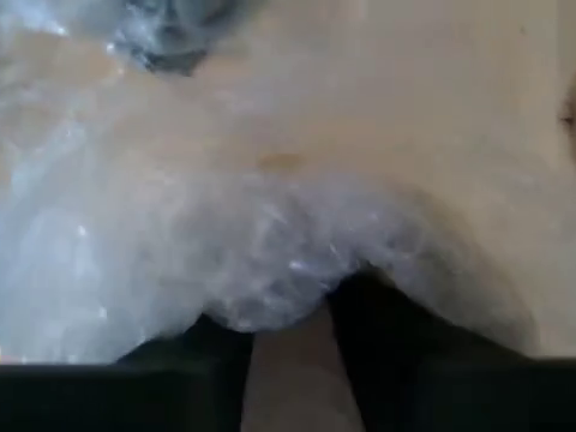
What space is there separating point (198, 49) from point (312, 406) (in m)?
0.164

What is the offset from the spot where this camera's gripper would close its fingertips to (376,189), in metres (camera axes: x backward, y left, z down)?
(-0.056, -0.034, -0.030)

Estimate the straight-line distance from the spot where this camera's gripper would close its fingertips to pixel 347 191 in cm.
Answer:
6.6

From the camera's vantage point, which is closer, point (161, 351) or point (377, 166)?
point (161, 351)

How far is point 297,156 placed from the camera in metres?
0.169

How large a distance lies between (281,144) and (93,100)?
0.089 meters

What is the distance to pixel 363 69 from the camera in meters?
0.172

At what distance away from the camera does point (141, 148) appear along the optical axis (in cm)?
16.9

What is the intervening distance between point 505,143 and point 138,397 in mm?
174

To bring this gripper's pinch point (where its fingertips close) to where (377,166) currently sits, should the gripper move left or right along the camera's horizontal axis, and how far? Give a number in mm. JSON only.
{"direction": "right", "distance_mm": 35}

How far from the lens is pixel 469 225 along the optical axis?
16.5 centimetres

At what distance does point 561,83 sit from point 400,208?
0.082 meters

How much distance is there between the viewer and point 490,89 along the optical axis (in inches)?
6.60

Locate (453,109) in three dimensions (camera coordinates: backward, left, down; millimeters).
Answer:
(-169, -69, -45)

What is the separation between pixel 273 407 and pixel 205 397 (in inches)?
5.37

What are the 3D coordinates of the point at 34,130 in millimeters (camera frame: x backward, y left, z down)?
(-170, 117, -40)

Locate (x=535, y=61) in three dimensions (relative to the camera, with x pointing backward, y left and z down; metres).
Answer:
(-0.166, -0.101, -0.063)

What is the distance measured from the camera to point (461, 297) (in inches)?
6.26

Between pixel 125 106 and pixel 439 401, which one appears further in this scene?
pixel 125 106

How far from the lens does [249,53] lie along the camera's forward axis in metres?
0.175

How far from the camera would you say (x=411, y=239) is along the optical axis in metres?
0.161

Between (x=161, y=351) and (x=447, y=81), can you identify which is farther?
(x=447, y=81)

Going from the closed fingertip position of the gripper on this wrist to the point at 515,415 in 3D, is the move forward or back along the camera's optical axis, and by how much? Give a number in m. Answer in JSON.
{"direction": "back", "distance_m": 0.065}

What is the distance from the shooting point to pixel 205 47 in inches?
6.82

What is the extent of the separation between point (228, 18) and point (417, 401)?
16.8 cm
